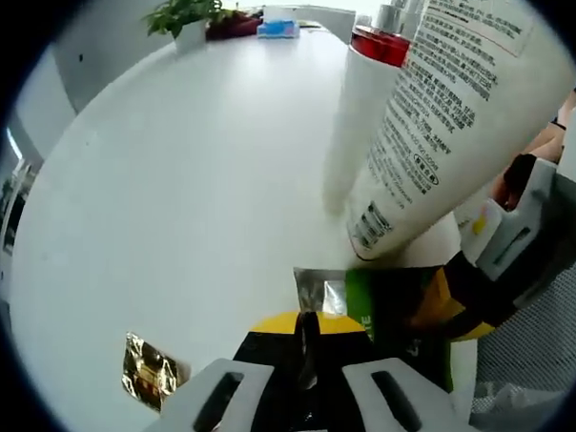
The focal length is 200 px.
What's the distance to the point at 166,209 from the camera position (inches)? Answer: about 6.2 in
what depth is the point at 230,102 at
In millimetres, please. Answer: about 243 mm
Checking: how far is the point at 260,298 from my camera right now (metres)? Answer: about 0.124 m
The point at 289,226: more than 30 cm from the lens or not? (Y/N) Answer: N
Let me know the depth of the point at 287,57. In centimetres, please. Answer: about 35.7 cm
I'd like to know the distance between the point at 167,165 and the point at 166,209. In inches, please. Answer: about 2.3 in
